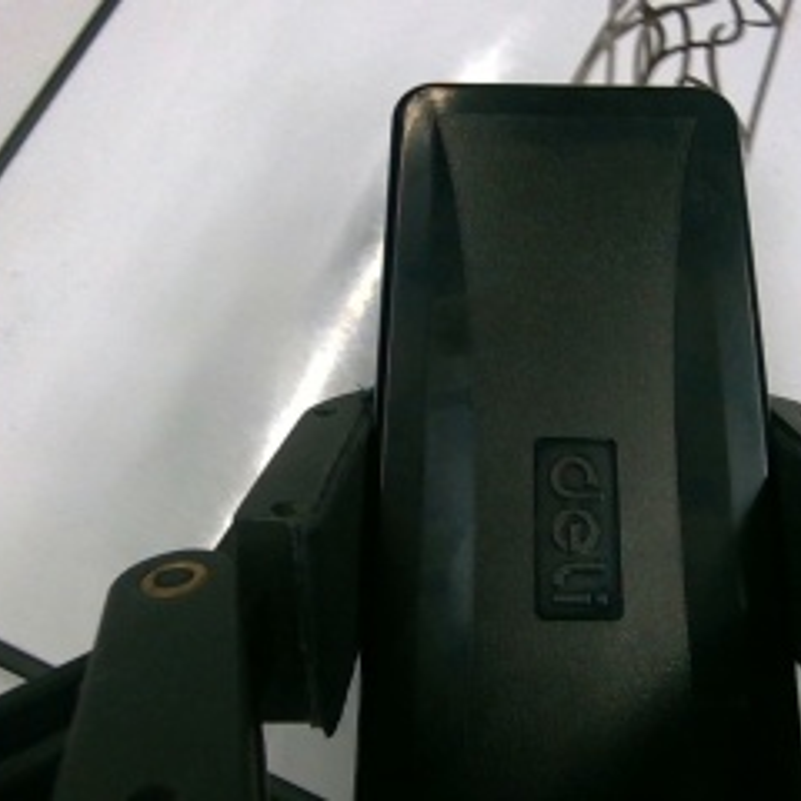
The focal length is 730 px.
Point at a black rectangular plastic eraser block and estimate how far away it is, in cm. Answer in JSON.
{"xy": [579, 665], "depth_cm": 7.0}
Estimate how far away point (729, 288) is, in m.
0.085
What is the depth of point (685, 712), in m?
0.069
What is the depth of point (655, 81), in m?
0.135
